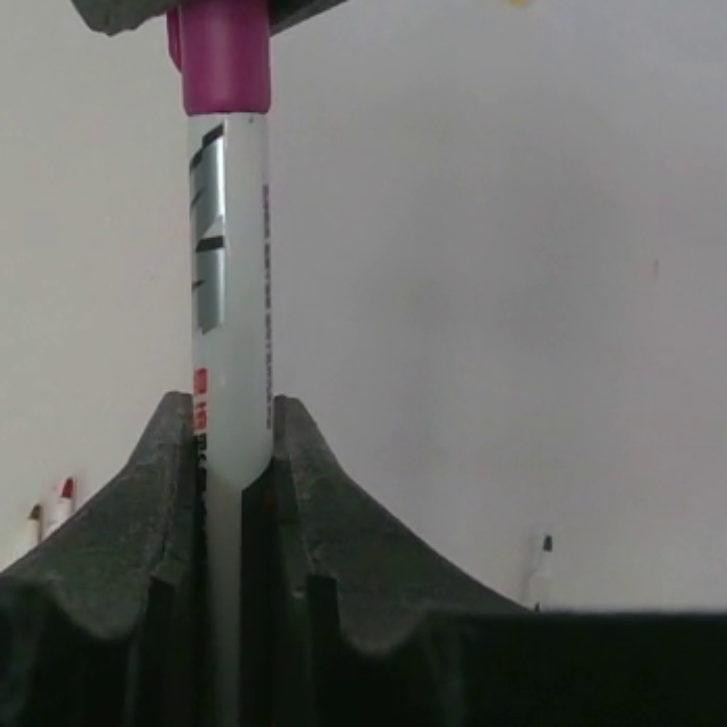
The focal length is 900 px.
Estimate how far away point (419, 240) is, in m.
0.397
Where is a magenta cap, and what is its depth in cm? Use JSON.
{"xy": [219, 26], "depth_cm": 10.5}
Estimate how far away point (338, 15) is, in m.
0.381
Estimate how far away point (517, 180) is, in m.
0.430
